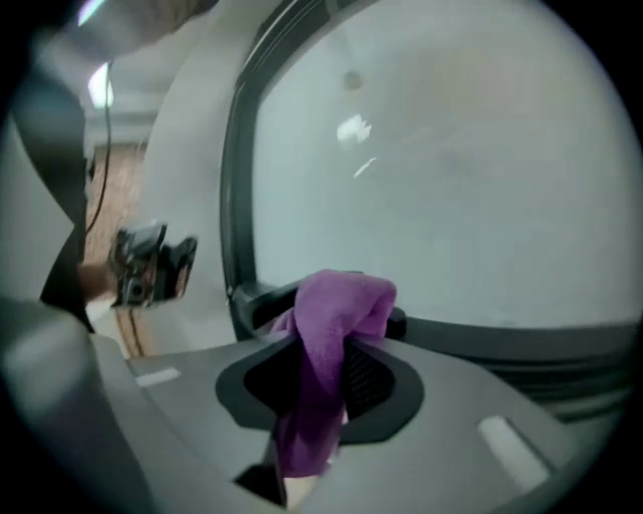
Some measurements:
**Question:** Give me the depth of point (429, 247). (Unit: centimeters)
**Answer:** 15.0 cm, roughly.

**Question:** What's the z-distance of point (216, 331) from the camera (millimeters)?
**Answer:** That's 442 mm.

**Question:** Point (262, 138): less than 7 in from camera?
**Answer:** No

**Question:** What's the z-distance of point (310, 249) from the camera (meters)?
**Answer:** Maybe 0.288 m.

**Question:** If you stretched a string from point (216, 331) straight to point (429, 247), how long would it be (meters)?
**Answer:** My estimate is 0.643 m.

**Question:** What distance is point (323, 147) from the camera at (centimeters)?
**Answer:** Looks like 24.3 cm.

